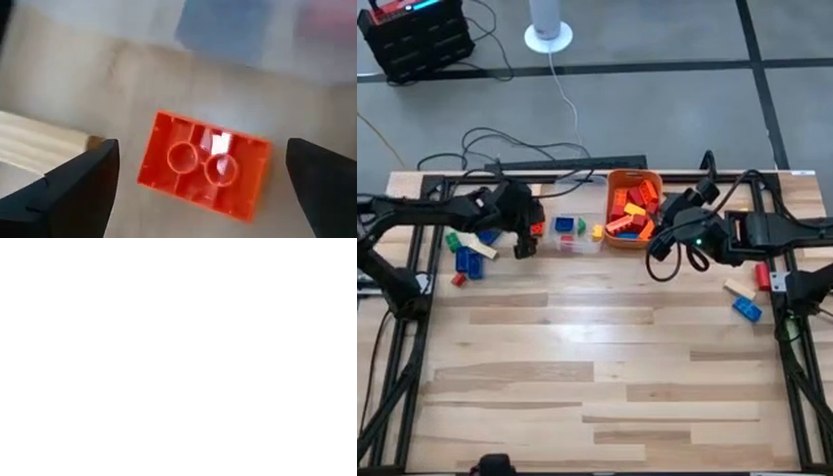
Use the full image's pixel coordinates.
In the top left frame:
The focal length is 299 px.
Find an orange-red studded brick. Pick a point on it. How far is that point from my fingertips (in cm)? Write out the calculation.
Where the fingertips would meet: at (202, 153), depth: about 11.0 cm
Orange-red studded brick: at (202, 165), depth: about 12.3 cm
Ahead = object depth - fingertip depth = 12.3 - 11.0 = 1.3 cm
Right of the fingertips: about 0.1 cm
Down from the fingertips: about 0.8 cm
Total distance = sqrt(ahead^2 + right^2 + down^2) = sqrt(1.3^2 + 0.1^2 + 0.8^2) = 1.5 cm
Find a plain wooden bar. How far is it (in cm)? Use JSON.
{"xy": [25, 137], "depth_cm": 15.3}
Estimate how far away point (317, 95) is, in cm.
13.0
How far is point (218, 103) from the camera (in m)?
0.142
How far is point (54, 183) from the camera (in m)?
0.071
